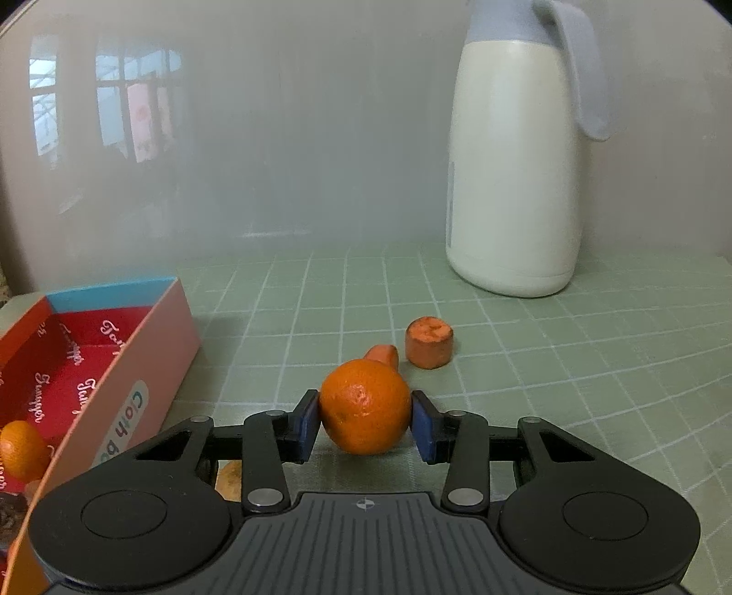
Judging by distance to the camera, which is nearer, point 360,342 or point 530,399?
point 530,399

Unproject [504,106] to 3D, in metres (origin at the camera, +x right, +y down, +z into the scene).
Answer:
(0.098, -0.149, 0.195)

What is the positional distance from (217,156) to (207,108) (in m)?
0.06

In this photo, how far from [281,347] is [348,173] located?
205 mm

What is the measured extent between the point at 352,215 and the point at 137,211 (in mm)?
277

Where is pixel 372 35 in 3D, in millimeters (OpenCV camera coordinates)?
(7, -281, 257)

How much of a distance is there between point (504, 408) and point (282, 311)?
0.593 feet

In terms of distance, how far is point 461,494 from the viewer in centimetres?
6.2

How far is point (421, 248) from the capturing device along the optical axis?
361mm

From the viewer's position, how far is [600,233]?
14.11 inches

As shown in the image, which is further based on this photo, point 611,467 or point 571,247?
point 571,247

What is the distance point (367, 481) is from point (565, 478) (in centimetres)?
10.3

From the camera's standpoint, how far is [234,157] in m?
0.33

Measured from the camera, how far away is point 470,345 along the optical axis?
22.3cm

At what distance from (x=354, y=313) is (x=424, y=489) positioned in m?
0.15

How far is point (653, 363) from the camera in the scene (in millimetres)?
185

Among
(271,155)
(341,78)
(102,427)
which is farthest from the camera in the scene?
(271,155)

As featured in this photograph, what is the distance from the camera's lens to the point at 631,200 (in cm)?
33.1

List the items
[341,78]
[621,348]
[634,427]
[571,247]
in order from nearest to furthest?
[634,427] → [621,348] → [571,247] → [341,78]

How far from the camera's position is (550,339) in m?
0.22

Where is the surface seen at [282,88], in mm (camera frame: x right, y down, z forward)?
(-86, -234, 287)

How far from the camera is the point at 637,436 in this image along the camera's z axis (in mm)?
141

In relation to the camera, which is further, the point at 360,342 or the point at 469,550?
the point at 360,342
